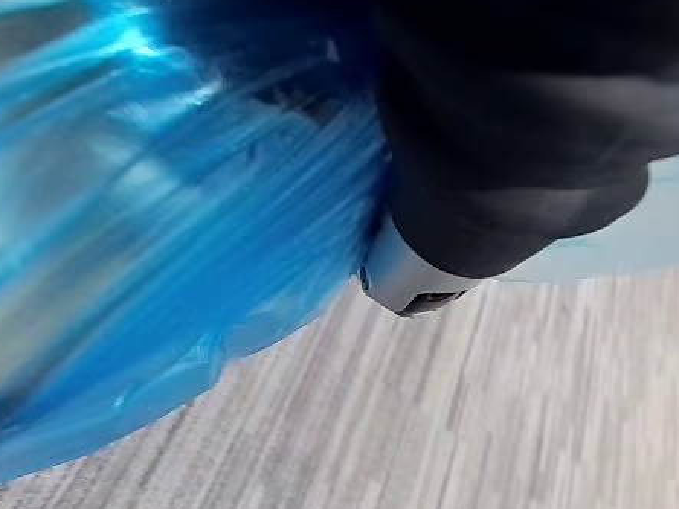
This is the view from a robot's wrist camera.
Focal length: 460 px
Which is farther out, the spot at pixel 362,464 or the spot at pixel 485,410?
the spot at pixel 485,410

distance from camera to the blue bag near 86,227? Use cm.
~9.7 centimeters

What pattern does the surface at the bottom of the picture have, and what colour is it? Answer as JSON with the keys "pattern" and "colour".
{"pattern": "streaks", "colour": "grey"}

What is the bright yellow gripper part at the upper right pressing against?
The gripper part at the upper right is black, not yellow, and it is up against the crinkled blue plastic.

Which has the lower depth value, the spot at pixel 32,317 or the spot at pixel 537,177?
the spot at pixel 537,177

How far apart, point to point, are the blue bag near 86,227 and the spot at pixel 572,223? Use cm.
~9.4 centimeters

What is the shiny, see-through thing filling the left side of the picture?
a blue plastic bag

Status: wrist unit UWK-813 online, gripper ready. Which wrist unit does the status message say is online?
UWK-813

